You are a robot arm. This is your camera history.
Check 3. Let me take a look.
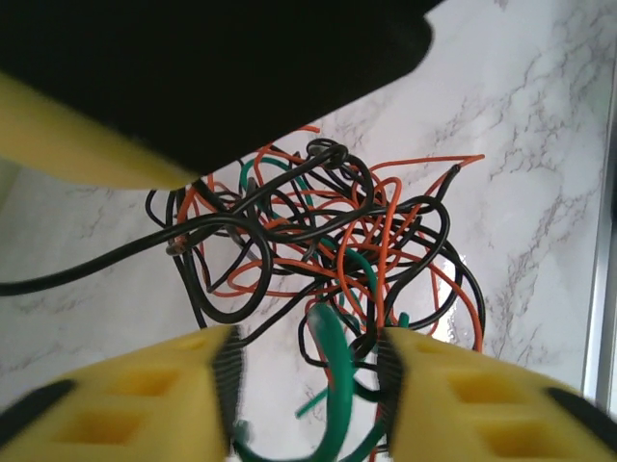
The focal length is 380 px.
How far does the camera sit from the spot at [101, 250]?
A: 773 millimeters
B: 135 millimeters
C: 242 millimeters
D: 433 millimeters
C
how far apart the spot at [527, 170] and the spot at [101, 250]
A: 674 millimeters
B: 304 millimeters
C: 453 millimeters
B
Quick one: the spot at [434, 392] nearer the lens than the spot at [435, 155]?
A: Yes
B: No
A
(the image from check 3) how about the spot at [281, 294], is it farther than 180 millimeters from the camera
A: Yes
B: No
A
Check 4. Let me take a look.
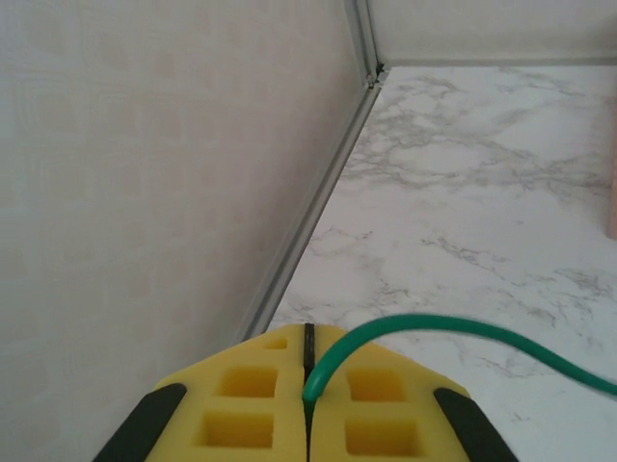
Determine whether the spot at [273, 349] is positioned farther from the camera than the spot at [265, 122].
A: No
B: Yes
A
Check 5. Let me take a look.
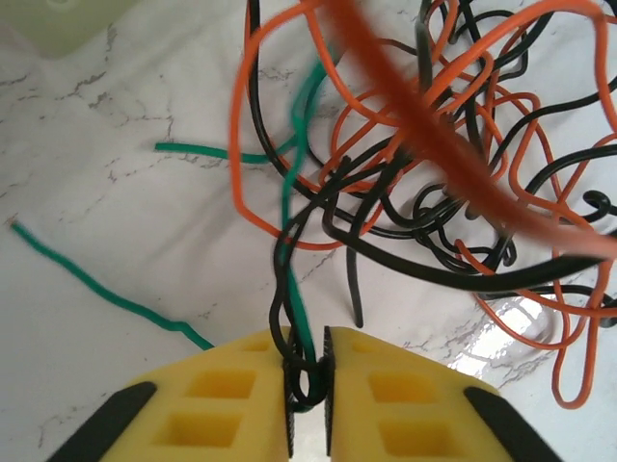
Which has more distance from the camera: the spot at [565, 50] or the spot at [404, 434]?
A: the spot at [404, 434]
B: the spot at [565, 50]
B
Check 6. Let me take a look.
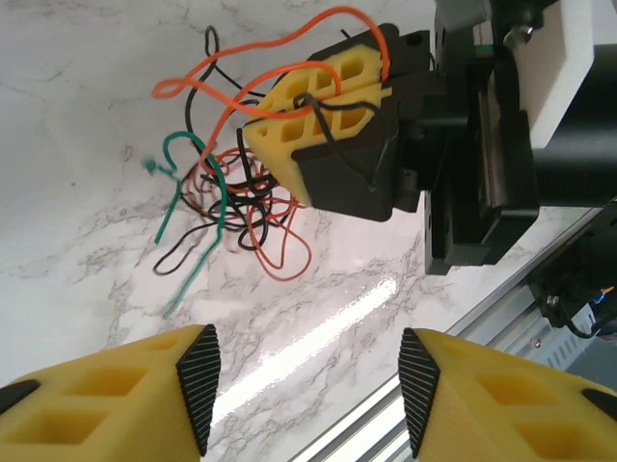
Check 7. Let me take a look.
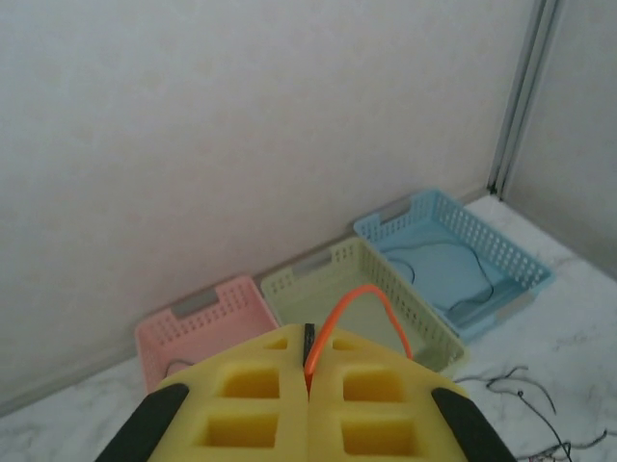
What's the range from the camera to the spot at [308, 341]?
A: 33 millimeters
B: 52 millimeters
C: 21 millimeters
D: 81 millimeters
D
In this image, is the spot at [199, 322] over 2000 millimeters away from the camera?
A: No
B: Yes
A
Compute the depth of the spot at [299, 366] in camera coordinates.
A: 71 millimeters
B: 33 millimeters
A
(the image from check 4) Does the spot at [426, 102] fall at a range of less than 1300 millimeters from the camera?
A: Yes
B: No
A
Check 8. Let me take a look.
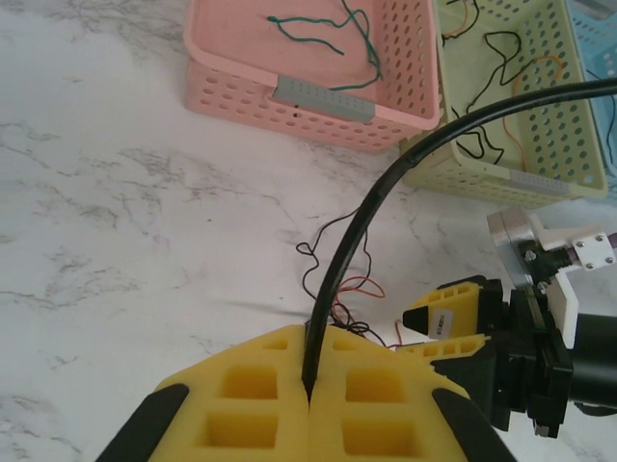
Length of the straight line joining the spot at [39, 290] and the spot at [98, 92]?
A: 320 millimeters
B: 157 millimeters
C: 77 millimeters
B
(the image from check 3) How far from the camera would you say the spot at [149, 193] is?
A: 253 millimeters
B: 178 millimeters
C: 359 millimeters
A
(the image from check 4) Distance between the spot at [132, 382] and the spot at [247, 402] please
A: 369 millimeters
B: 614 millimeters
A
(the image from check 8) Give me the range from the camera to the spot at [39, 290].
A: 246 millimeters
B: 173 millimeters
A
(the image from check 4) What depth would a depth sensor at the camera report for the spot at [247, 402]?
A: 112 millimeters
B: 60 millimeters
B
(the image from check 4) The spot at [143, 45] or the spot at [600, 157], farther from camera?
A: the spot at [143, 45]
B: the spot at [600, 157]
B
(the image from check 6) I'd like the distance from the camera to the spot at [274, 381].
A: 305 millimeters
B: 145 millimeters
A
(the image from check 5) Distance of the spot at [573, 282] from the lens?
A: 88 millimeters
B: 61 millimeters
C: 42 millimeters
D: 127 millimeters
D
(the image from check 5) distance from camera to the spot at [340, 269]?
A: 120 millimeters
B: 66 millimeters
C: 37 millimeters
A
